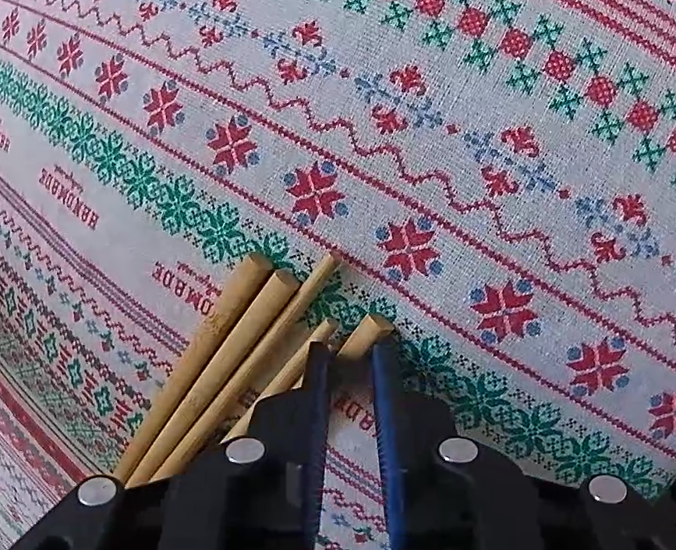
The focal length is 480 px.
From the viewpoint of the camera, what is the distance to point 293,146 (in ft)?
0.398

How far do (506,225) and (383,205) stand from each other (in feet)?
0.099

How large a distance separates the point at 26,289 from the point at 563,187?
0.208 m

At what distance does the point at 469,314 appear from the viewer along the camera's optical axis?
0.114m

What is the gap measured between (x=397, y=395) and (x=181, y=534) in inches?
2.11

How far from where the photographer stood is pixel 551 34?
0.296ft

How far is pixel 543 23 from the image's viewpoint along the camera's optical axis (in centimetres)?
9.0

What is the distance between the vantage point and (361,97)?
0.111 meters

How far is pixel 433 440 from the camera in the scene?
8.5 cm

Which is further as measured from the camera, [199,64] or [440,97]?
[199,64]

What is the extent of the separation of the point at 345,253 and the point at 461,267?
30 millimetres

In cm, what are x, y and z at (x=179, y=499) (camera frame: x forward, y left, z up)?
(6.5, 2.4, -3.5)

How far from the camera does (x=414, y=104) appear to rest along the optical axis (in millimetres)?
107

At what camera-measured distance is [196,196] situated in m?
0.136

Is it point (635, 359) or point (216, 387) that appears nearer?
point (635, 359)

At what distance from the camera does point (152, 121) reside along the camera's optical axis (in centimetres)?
13.6

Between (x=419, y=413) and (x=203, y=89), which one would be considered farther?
(x=203, y=89)

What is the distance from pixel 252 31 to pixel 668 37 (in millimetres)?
107

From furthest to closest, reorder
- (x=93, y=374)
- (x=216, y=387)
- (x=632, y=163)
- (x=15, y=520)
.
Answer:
(x=15, y=520), (x=93, y=374), (x=216, y=387), (x=632, y=163)

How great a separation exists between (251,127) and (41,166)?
10.2 cm

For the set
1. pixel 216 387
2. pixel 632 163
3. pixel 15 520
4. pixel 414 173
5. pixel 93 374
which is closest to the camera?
pixel 632 163

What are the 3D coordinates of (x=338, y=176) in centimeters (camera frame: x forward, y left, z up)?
(11.9, 0.0, 2.5)

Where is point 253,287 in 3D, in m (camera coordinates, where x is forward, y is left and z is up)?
(0.132, 0.024, -0.004)
